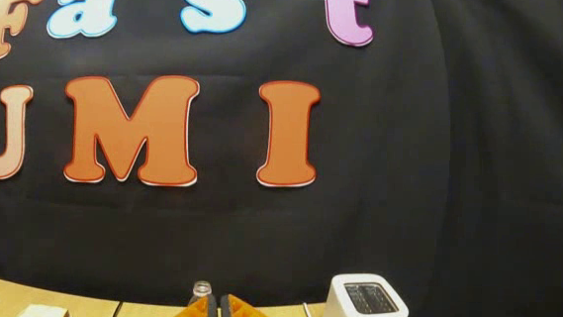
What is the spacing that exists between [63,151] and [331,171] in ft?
2.304

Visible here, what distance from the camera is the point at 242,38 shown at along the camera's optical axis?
30.59 inches

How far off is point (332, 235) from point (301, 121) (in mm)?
359

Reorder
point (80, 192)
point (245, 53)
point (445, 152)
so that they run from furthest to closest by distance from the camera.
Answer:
point (445, 152), point (245, 53), point (80, 192)

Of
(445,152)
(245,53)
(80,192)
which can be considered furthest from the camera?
(445,152)

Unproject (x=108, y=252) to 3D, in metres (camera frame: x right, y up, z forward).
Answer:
(-0.439, -0.282, 0.701)

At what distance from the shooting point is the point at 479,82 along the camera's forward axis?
2.715 feet

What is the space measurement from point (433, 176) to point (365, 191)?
0.244 m

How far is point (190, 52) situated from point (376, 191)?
0.655 meters

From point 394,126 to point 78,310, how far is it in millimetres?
1005

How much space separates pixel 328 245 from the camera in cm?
84.6

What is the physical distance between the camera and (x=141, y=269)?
2.388 feet

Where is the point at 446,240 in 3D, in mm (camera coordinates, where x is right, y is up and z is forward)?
(526, -276, 858)

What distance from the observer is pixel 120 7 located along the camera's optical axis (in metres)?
0.699

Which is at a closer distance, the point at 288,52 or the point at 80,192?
the point at 80,192

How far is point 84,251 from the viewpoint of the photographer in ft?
2.216

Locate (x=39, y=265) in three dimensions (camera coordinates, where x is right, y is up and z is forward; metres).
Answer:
(-0.652, -0.349, 0.638)

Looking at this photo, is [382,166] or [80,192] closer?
[80,192]

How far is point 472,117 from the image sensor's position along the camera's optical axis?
0.851 metres

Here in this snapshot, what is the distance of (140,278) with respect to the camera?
726 mm

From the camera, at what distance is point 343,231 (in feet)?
2.803

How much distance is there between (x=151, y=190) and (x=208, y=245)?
0.217 m

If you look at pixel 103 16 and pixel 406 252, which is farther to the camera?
pixel 406 252
